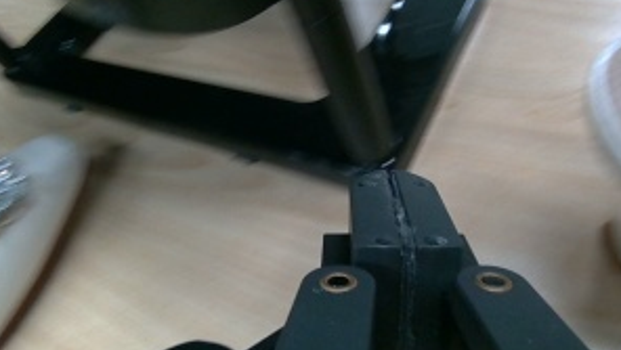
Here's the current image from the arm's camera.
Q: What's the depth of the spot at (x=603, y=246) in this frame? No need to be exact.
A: roughly 13cm
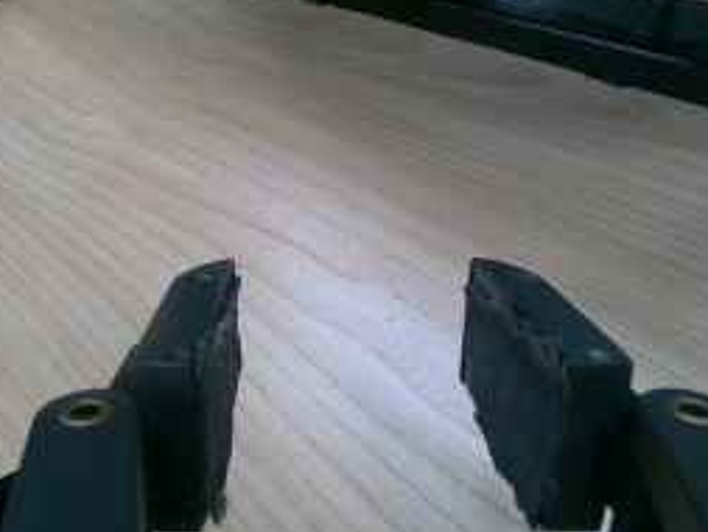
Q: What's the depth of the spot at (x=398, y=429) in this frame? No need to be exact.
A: roughly 15cm
